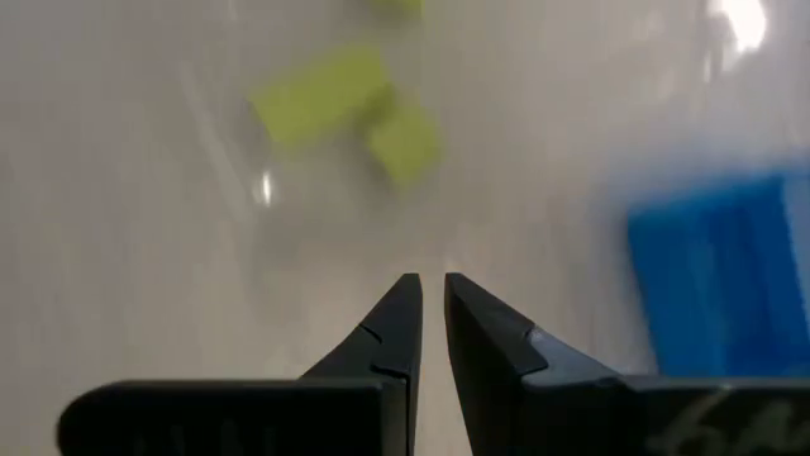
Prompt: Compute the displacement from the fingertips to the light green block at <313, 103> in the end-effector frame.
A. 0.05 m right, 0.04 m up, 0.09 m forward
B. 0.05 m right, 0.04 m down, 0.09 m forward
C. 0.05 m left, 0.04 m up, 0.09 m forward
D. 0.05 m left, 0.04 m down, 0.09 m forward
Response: C

